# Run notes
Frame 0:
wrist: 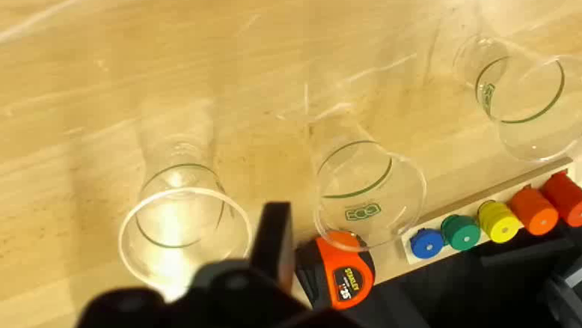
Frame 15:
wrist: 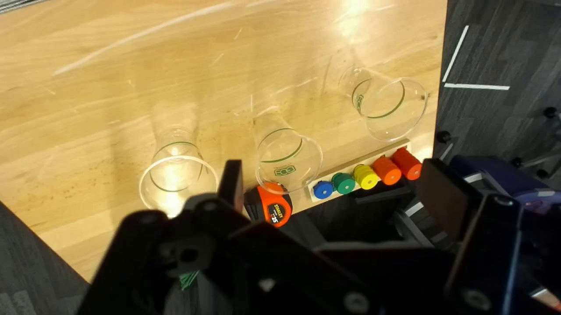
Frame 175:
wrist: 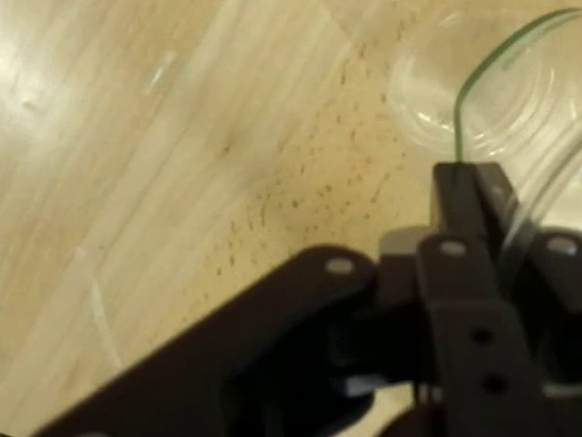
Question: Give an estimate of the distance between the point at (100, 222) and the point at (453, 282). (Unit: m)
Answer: 0.189 metres

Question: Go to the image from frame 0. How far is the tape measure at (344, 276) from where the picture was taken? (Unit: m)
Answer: 0.605 metres

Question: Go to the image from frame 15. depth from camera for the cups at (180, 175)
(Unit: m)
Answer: 0.510 metres

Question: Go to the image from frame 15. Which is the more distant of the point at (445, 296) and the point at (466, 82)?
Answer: the point at (466, 82)

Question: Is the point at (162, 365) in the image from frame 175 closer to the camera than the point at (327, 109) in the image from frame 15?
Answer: yes

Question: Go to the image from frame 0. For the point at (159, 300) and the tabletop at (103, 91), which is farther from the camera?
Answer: the tabletop at (103, 91)

